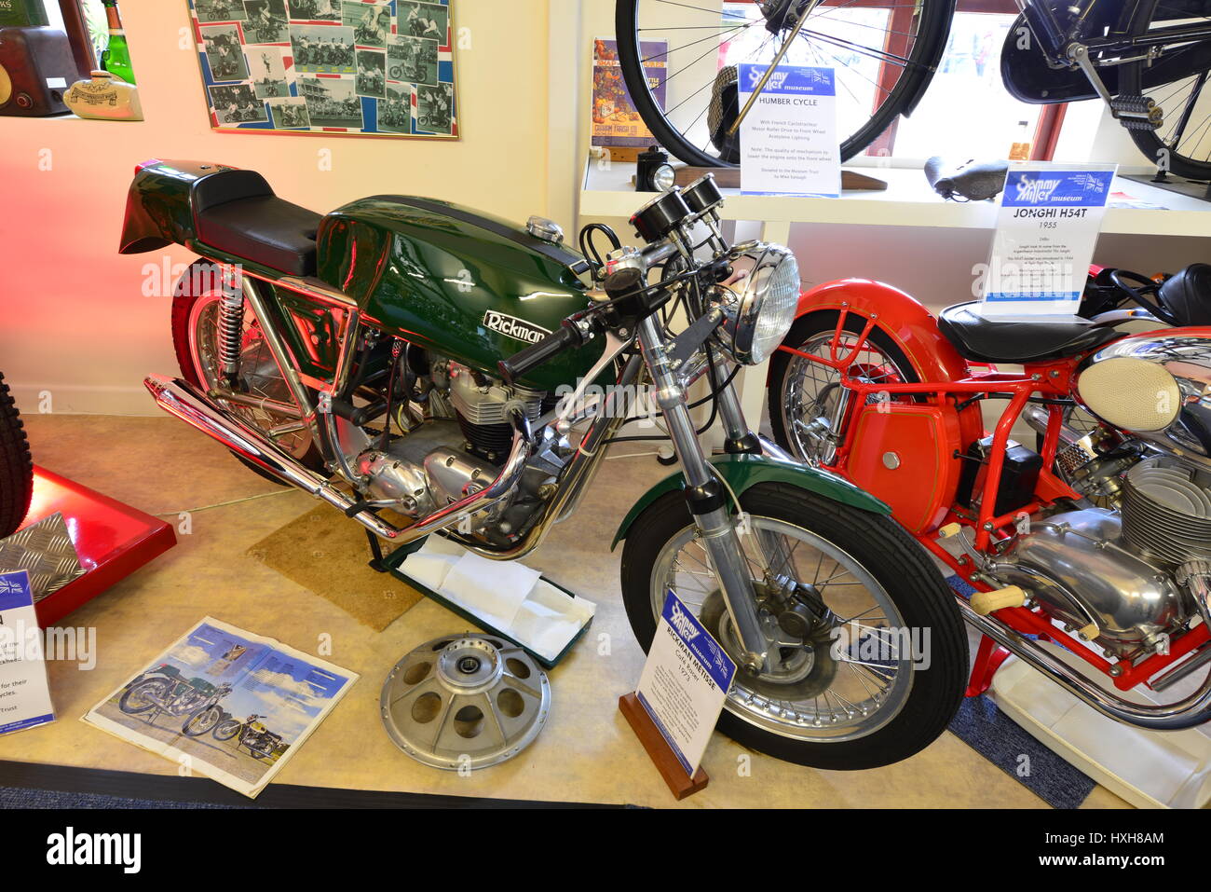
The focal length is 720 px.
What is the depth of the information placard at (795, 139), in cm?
193.2
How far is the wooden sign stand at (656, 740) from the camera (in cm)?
153.9
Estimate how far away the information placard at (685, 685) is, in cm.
143.3
